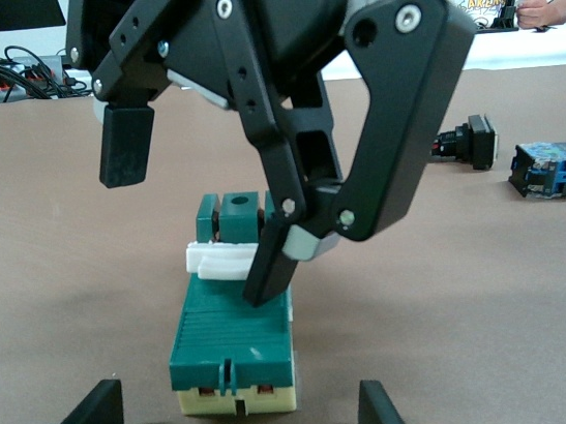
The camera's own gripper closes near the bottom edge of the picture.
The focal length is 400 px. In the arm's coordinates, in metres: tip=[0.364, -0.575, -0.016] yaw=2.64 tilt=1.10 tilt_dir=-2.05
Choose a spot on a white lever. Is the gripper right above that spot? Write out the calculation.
White lever: pixel (221, 260)
Where the gripper would land: (239, 404)
Offset right in the picture: about -0.004 m
Offset up in the picture: about 0.028 m
Picture right, in the arm's axes = (cos(yaw), sin(yaw)) = (cos(2.64), sin(2.64)) = (-0.877, 0.481)
Picture up, in the arm's axes = (-sin(yaw), cos(yaw)) = (-0.481, -0.877)
Move = offset right * picture right + offset up * picture up = -0.004 * (-0.877, 0.481) + 0.028 * (-0.481, -0.877) = (-0.010, -0.026) m
Target = tip + move = (0.364, -0.575) + (-0.010, -0.026) = (0.354, -0.601) m
Distance to move = sqrt((-0.010)^2 + (-0.026)^2) = 0.028 m
Lined up (within 0.02 m)? 0.028 >= 0.02, so no
